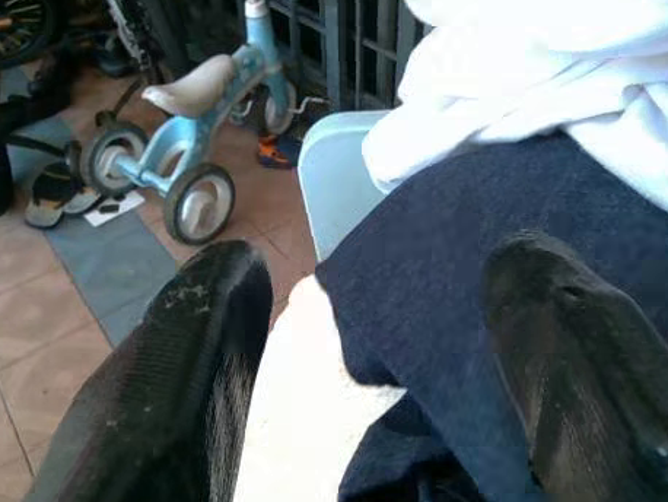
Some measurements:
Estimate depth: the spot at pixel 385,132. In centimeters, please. Close to 23.9cm.
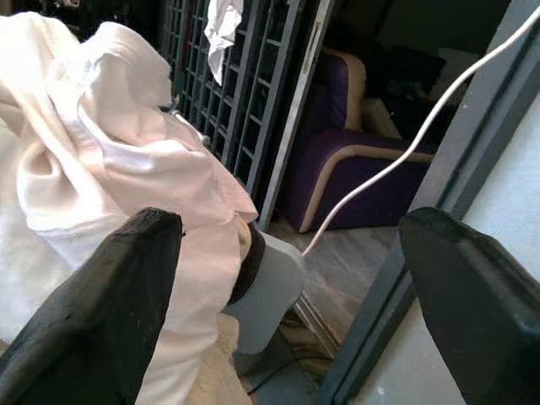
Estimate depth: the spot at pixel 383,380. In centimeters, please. Close to 79.5cm.
